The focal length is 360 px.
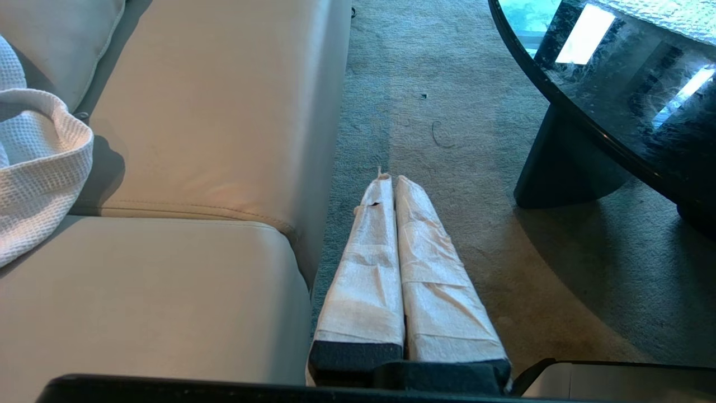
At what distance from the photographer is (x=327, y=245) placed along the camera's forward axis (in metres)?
0.784

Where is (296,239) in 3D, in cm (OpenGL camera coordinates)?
(-6.5, -3.3, -37.8)

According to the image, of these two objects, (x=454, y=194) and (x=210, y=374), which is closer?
(x=210, y=374)

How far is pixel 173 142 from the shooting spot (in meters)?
0.380

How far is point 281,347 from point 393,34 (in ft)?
3.698

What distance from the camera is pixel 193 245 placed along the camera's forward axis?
1.056ft

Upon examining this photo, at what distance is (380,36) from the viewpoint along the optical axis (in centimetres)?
118.0

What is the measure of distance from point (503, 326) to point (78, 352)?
66.3 centimetres

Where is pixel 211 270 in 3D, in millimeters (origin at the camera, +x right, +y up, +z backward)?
(-126, -54, -311)

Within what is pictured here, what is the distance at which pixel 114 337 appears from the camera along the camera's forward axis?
27.4 centimetres

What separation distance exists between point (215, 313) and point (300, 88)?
0.902ft

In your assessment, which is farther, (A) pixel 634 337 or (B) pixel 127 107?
(A) pixel 634 337

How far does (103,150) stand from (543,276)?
0.780 meters

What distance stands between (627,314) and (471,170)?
0.434m

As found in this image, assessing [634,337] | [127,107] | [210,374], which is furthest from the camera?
[634,337]

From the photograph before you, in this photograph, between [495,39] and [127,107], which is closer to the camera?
[127,107]

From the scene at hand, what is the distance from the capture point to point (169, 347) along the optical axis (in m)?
0.273

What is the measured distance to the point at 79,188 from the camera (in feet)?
1.111

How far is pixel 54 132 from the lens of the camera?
33.4 cm

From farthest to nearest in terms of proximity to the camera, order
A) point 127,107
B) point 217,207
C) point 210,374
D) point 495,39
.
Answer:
point 495,39
point 127,107
point 217,207
point 210,374

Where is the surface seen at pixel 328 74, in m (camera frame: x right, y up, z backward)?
(-0.045, 0.195, -0.528)

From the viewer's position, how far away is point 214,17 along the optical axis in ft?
1.569

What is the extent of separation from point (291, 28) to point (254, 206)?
0.272 metres
